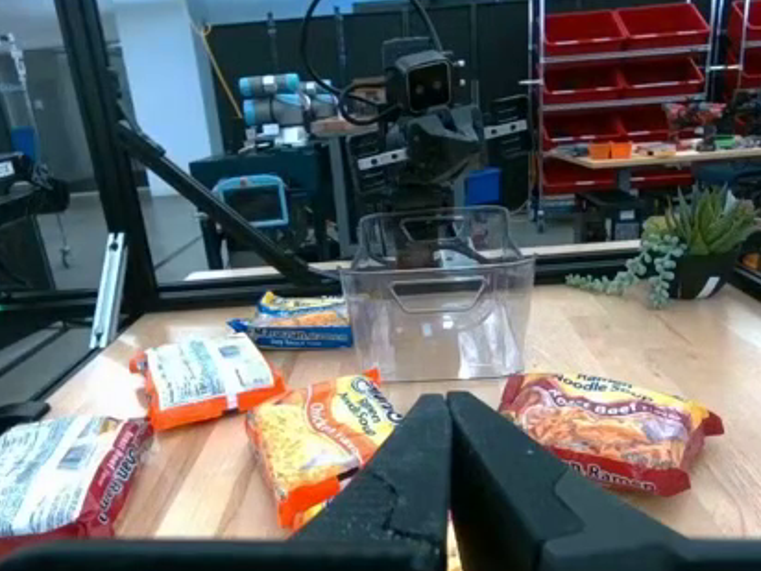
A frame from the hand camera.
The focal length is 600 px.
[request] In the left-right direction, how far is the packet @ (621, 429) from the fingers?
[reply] 13.2 cm to the right
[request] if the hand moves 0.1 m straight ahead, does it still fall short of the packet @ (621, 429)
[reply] yes
